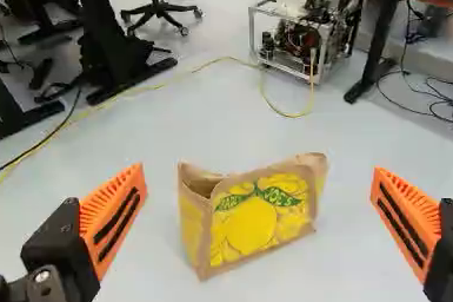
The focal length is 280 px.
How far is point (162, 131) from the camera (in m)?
1.418
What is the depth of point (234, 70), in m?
1.836
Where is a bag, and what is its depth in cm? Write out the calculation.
Position in the image: (237, 216)
Endpoints: (180, 222), (316, 212)
Apparent span = √((316 - 180)² + (222 - 212)²) = 136 px
Actual span ≈ 44.7 cm
Depth = focal length · actual span / apparent span = 280 · 44.7 / 136 = 92.0 cm
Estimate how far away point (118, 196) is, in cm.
14.5
